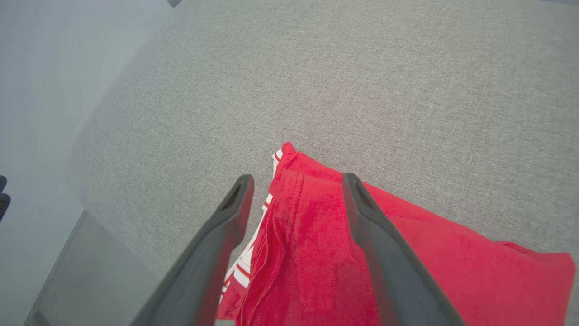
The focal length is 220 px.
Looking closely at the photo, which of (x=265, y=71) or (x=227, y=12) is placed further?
(x=227, y=12)

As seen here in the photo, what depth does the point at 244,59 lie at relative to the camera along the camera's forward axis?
308 mm

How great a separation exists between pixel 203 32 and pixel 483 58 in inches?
15.19

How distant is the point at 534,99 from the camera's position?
7.42 inches

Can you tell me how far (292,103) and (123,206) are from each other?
26.7 centimetres

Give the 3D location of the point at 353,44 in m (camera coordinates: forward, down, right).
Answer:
(0.265, -0.140, 0.079)

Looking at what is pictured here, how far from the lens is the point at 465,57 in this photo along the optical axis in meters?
0.222

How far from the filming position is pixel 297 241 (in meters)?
0.177

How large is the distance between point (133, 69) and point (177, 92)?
6.34 inches

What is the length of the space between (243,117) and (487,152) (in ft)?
0.802

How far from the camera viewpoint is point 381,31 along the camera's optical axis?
0.264 metres

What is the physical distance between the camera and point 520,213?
0.163 meters

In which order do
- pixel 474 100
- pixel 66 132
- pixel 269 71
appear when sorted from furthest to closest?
pixel 66 132 > pixel 269 71 > pixel 474 100

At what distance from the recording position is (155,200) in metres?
0.280

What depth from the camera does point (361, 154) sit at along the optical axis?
0.214m

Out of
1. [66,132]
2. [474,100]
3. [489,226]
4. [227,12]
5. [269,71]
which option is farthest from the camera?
[66,132]

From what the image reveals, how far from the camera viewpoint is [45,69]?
490 millimetres

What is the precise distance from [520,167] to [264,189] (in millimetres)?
223

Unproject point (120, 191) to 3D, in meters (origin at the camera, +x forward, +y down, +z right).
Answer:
(0.308, 0.043, -0.235)

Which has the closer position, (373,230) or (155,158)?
(373,230)

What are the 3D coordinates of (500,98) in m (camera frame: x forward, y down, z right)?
(0.197, -0.058, 0.194)

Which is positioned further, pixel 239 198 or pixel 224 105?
pixel 224 105

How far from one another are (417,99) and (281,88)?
0.148 meters
